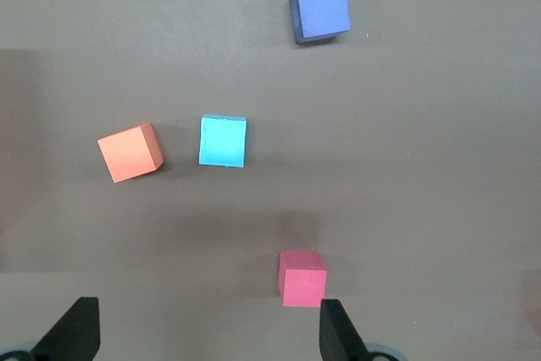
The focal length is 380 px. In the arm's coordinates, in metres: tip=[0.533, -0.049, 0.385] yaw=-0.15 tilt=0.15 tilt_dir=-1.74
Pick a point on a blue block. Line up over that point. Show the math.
Blue block: pixel (319, 6)
Where the gripper would land: (227, 152)
Gap right in the image: about 0.115 m
Gap up in the image: about 0.177 m
Image right, in the arm's axes = (cos(yaw), sin(yaw)) = (cos(-0.15), sin(-0.15)) = (0.989, -0.149)
Image up, in the arm's axes = (-sin(yaw), cos(yaw)) = (0.149, 0.989)
Move = gap right * image right + gap up * image up = 0.115 * (0.989, -0.149) + 0.177 * (0.149, 0.989) = (0.140, 0.158) m
New position = tip + move = (0.533, -0.049) + (0.140, 0.158) = (0.673, 0.109) m
Distance to move = sqrt(0.140^2 + 0.158^2) = 0.211 m
Lined up already (within 0.02 m)? 0.211 >= 0.02, so no
